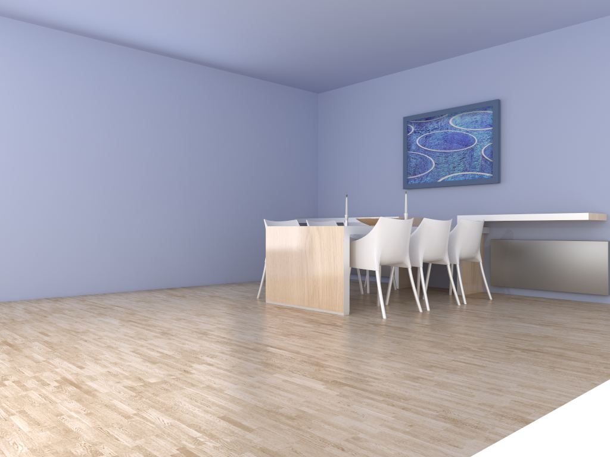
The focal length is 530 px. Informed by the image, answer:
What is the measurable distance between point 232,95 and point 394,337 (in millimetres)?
4431

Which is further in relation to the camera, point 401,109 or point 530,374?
point 401,109

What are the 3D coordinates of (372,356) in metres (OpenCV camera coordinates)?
(0.37, 0.70, 2.88)

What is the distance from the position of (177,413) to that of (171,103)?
4.85 m

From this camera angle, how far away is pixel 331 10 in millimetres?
4836

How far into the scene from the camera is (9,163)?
16.5 ft

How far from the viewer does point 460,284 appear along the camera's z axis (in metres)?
4.94

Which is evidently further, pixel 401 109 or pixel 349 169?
pixel 349 169

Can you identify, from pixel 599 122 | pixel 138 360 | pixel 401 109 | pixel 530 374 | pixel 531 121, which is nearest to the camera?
pixel 530 374

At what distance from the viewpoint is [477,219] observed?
17.8 ft

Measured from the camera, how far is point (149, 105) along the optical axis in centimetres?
600

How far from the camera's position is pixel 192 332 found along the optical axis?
351 cm

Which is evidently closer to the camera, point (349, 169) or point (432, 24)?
point (432, 24)

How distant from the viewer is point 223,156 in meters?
6.67

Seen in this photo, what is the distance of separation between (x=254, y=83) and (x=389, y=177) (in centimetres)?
218

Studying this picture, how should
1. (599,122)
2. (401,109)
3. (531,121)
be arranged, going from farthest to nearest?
(401,109) > (531,121) > (599,122)

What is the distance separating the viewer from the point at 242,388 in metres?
2.29

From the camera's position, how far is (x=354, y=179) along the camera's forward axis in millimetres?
7277

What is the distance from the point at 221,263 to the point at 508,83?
12.9 feet

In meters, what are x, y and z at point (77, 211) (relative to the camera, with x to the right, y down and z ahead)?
(-2.35, -0.18, 5.46)

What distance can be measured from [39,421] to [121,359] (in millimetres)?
909

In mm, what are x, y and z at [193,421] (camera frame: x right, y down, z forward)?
(-400, 693, 1893)

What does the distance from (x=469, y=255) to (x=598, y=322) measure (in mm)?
1410
